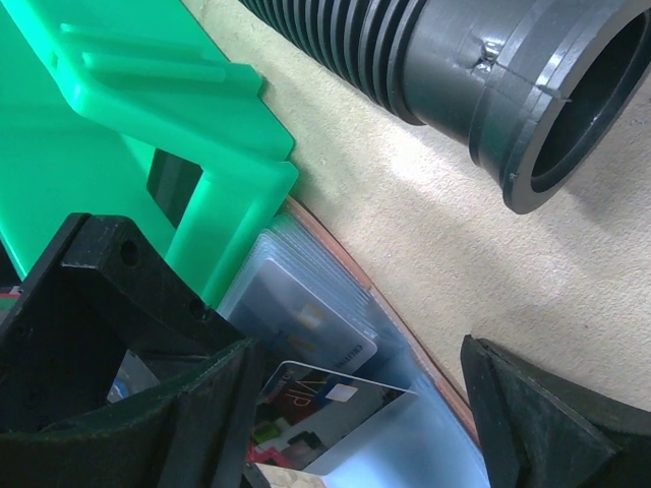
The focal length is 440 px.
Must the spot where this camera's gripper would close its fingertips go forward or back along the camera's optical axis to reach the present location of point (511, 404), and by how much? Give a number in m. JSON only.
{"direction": "back", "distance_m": 0.050}

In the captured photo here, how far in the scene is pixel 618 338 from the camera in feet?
0.38

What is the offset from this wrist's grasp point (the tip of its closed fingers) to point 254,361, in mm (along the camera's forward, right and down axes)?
(-10, -35, 8)

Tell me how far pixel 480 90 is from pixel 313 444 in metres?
0.16

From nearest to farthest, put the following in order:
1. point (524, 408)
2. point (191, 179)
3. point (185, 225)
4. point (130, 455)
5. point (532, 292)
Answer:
point (130, 455) < point (524, 408) < point (532, 292) < point (185, 225) < point (191, 179)

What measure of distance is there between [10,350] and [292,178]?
3.68 inches

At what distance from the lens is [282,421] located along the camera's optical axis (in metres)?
0.18

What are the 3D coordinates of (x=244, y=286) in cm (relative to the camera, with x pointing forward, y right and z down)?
(18.2, -3.2, 1.7)

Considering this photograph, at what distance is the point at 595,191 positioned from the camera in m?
0.11

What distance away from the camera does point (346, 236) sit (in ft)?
0.59

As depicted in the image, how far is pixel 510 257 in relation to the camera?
13.4 cm

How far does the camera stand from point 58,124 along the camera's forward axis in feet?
0.87

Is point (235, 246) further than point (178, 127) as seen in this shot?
Yes

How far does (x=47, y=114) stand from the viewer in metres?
0.27

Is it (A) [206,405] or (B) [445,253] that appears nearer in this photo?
(A) [206,405]

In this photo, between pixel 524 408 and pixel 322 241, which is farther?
pixel 322 241

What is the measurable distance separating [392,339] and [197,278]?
8.7 centimetres

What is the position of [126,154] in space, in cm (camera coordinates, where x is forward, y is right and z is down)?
(27.1, -11.5, -5.3)

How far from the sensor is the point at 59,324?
0.13 metres

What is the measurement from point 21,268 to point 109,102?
0.12 meters

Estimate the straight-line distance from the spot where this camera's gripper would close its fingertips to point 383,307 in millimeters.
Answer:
27

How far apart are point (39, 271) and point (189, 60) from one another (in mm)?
89

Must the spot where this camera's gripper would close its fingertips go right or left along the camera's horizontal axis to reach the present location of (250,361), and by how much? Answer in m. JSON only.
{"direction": "left", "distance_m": 0.035}

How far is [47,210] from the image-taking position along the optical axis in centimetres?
23.1

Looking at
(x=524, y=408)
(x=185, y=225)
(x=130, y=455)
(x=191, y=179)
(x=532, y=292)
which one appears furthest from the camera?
(x=191, y=179)

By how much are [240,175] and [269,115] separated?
1.85 inches

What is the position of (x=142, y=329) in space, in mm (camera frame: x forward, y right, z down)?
(147, -58, 28)
